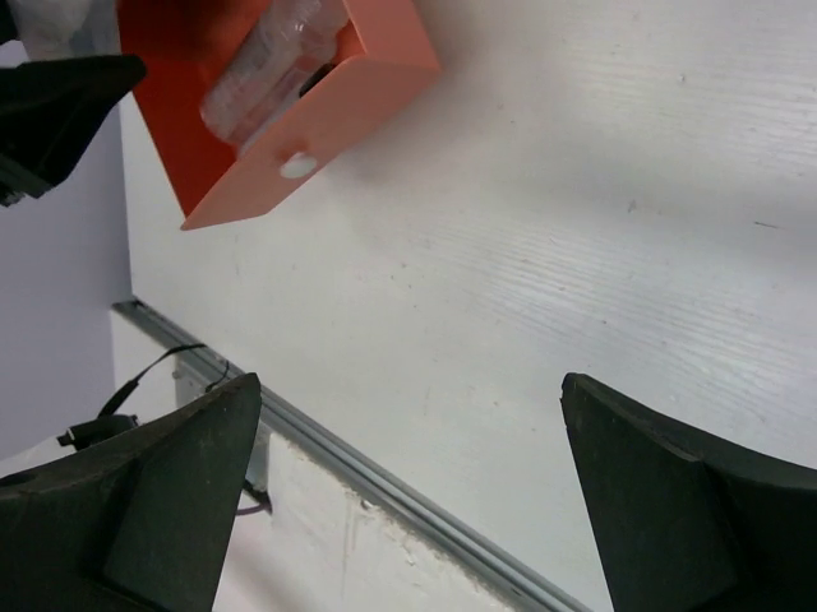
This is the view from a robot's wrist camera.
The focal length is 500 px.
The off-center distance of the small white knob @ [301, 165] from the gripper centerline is 60 mm to the left.
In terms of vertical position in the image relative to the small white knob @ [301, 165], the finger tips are further down.
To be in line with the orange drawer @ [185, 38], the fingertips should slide 158 mm to the left.
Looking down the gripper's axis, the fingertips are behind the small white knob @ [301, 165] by 167 mm.
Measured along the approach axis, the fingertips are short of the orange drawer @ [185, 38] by 299 mm.
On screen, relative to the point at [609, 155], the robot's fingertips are lower.
